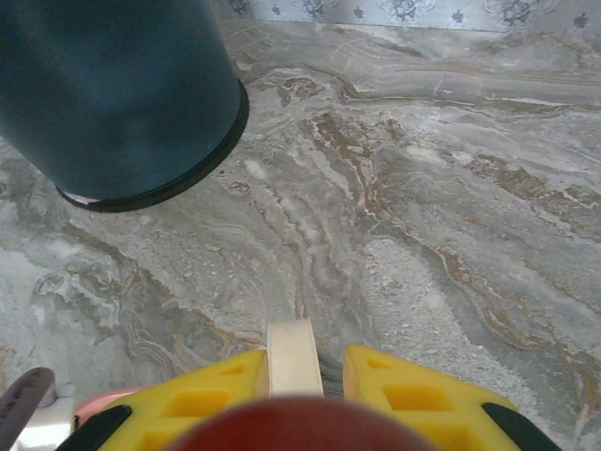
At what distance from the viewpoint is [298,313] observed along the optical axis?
267mm

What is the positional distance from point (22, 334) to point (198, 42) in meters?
0.285

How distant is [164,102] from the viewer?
301 millimetres

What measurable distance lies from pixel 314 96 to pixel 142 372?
309mm

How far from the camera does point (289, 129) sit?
0.376 m

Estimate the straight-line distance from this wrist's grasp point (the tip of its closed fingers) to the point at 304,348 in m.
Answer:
0.006

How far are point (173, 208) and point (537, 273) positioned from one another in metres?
0.304

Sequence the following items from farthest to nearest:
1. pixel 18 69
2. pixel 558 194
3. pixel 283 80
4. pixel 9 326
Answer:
pixel 283 80 > pixel 9 326 > pixel 558 194 > pixel 18 69

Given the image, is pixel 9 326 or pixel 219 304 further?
pixel 9 326

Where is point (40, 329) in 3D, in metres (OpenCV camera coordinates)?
(-0.216, 0.085, 0.300)

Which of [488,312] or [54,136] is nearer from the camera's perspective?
[488,312]

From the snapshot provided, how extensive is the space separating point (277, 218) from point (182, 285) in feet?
0.313

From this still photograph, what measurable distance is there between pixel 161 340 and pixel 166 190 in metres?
0.143

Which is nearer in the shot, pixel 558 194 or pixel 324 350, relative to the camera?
pixel 324 350

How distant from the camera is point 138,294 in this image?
30.1cm

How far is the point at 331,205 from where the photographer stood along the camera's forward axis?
31.3 cm

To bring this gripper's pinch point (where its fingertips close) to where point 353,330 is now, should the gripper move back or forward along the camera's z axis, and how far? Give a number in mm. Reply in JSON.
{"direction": "forward", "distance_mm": 159}

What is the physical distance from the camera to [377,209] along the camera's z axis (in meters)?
0.303

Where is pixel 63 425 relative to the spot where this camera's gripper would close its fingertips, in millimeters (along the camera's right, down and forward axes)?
(-87, 37, 38)

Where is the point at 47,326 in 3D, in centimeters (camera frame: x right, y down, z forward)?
(-21.1, 8.3, 30.0)

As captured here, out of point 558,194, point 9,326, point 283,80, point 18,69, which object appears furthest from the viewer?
point 283,80

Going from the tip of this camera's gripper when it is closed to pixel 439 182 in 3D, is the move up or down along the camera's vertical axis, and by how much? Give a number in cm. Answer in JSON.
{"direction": "up", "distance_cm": 7.1}

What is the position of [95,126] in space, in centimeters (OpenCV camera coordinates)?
(-16.0, -7.7, 28.2)

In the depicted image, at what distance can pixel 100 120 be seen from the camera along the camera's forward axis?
0.280m

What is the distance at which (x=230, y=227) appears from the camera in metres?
0.321

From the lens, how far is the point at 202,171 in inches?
14.03

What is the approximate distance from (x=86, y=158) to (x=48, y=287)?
0.122m
